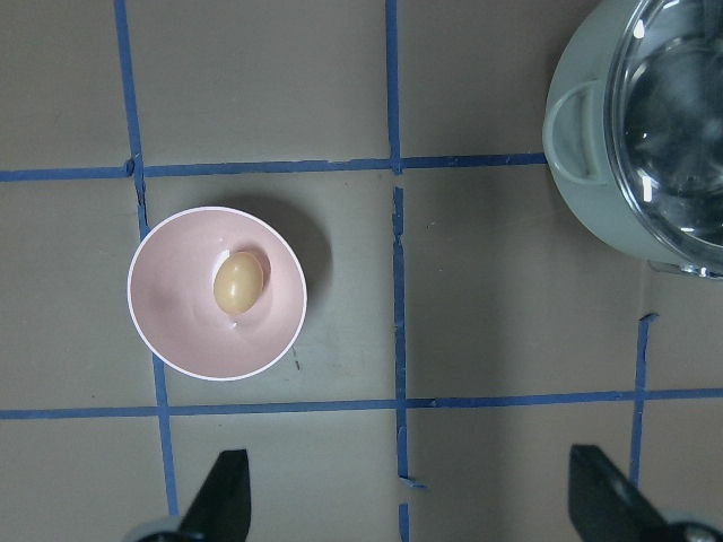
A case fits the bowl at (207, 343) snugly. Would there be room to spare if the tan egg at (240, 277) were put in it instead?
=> yes
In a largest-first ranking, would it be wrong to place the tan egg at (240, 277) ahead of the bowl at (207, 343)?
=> yes
